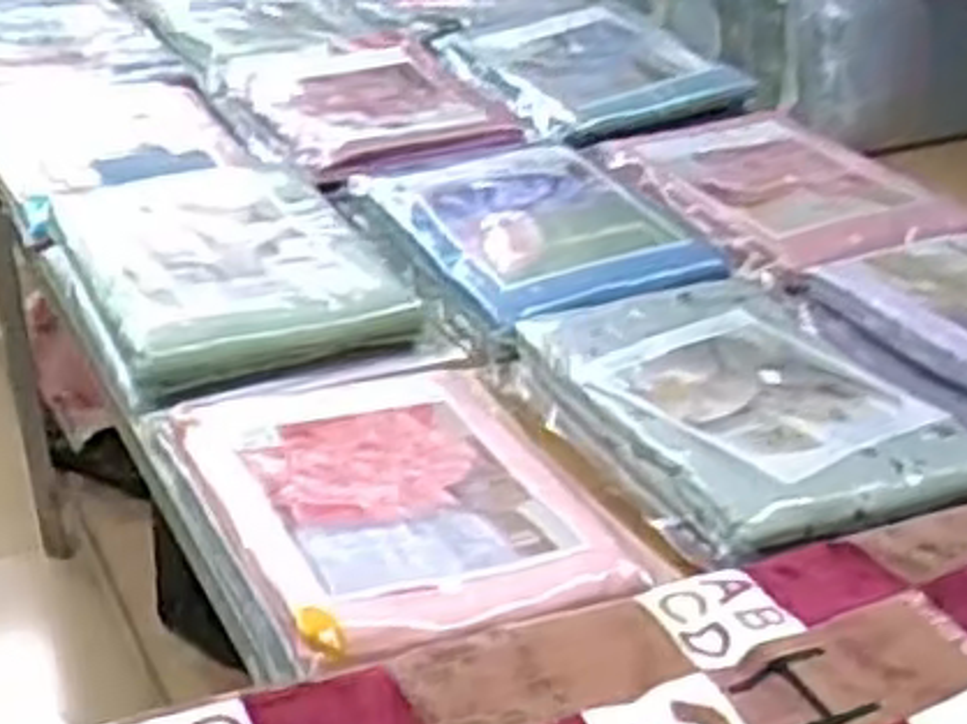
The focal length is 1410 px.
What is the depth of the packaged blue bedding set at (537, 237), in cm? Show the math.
Opposite edges: (350, 191), (724, 275)
Actual size ≈ 42.7 cm
Apparent size = √((724 - 350)² + (275 - 191)²) = 383 px
Distance = focal length · actual size / apparent size = 1410 · 42.7 / 383 = 157.2 cm
